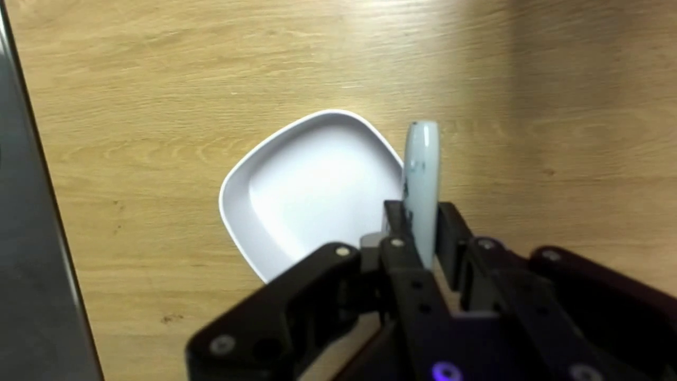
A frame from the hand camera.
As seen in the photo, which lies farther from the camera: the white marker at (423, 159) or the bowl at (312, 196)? the bowl
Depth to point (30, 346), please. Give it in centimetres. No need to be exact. approx. 53 cm
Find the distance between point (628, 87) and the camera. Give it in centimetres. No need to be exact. approx. 37 cm
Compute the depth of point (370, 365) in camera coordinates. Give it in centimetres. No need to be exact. approx. 8 cm
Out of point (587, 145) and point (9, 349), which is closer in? point (587, 145)
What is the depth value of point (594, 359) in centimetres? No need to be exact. approx. 7 cm
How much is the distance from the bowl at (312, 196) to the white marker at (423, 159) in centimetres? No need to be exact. approx. 28 cm
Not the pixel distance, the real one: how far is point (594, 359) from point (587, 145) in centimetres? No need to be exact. approx. 38 cm
